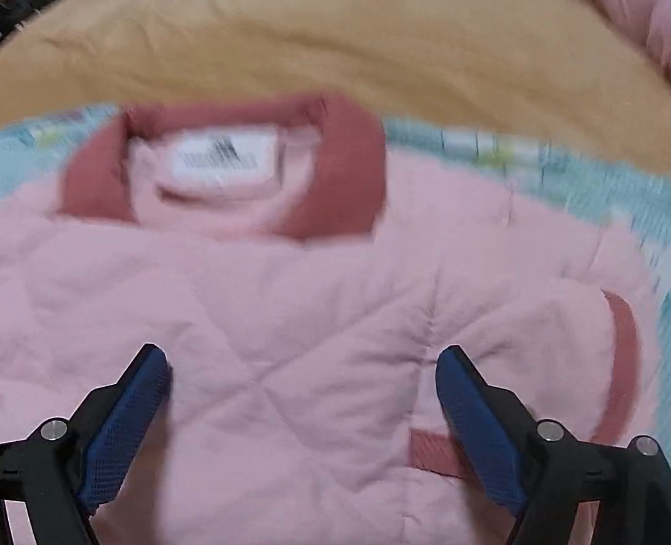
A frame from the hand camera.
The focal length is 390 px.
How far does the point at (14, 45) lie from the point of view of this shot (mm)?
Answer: I'd say 548 mm.
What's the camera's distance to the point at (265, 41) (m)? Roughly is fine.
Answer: It's about 0.40 m away.
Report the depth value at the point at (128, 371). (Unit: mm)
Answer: Its depth is about 97 mm.
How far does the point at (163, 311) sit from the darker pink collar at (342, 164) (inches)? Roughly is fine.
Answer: Best guess: 6 in.
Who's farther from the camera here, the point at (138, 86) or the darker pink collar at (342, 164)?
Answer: The point at (138, 86) is farther.
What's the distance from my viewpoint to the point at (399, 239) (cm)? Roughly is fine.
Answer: That's 18 cm.
